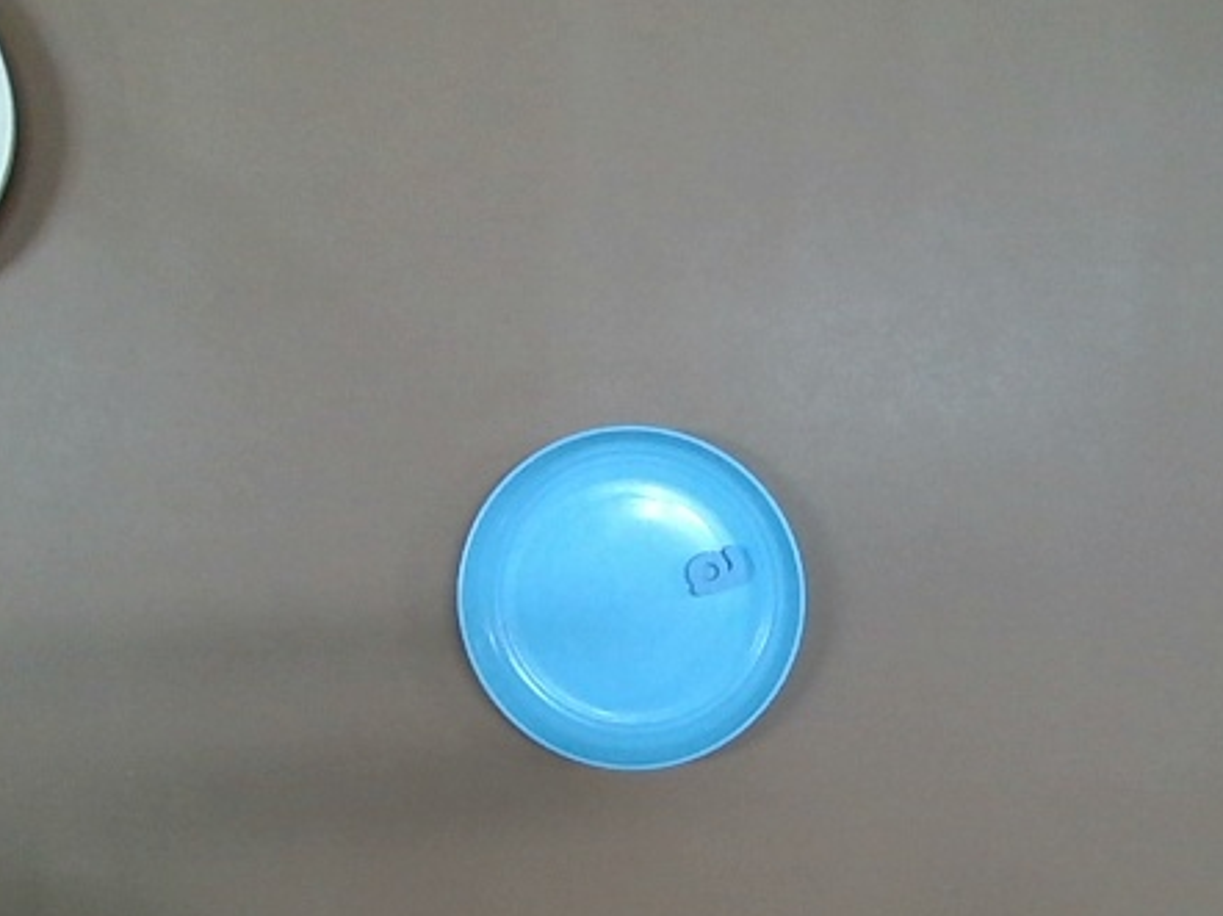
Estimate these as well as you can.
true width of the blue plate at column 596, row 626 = 19.9 cm
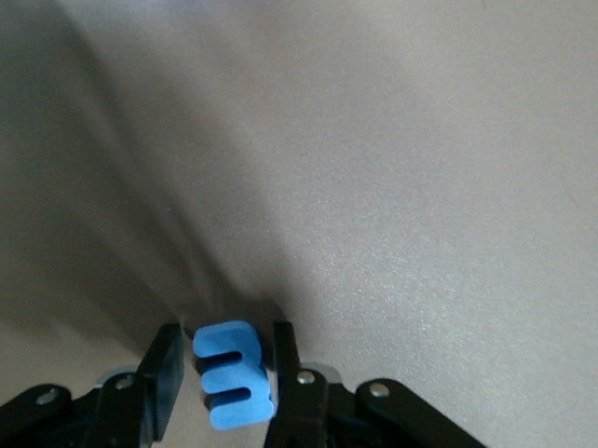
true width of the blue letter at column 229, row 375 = 2.4 cm
